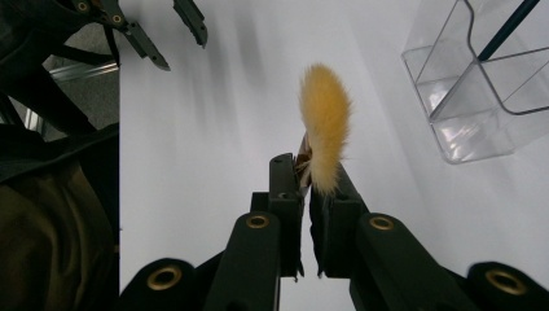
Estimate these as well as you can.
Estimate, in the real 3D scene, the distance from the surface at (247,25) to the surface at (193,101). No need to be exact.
116 millimeters
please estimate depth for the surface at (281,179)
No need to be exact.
91 millimeters
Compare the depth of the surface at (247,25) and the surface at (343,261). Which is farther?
the surface at (247,25)
